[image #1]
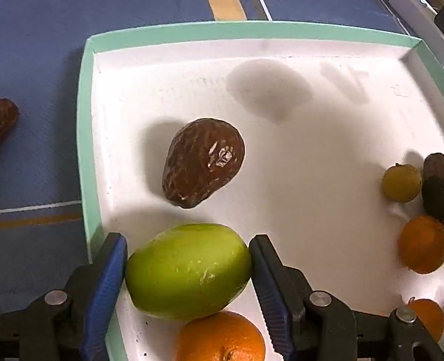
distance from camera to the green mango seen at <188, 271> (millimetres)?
102 mm
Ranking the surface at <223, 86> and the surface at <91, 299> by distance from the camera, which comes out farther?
the surface at <223, 86>
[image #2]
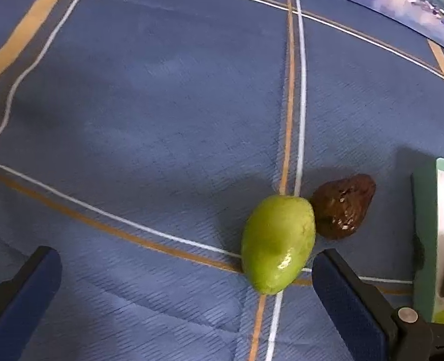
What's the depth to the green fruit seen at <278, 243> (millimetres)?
141 mm
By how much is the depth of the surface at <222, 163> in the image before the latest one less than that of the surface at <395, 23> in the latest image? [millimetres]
155 mm
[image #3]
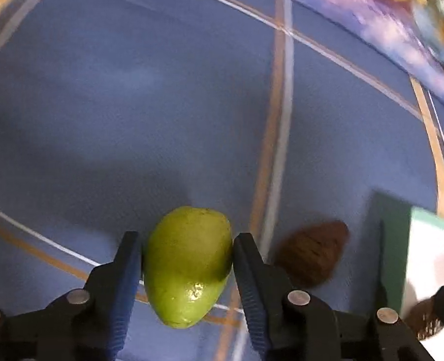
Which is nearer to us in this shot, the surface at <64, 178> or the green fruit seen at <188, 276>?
the green fruit seen at <188, 276>
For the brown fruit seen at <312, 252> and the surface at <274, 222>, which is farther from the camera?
the surface at <274, 222>
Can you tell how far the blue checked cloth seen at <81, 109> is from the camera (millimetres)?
151 mm
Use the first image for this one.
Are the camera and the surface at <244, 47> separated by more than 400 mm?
no
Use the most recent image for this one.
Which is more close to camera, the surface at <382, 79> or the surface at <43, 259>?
the surface at <43, 259>
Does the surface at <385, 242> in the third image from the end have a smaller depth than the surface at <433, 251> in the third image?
yes
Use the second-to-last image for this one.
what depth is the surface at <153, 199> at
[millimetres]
168 mm
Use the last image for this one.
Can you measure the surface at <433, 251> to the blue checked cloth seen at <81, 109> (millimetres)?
307 mm
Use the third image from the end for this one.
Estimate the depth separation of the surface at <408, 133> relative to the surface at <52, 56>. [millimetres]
40 mm
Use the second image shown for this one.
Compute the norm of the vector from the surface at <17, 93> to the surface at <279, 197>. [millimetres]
189 mm
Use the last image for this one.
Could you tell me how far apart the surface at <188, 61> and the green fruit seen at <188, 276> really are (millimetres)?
141 mm
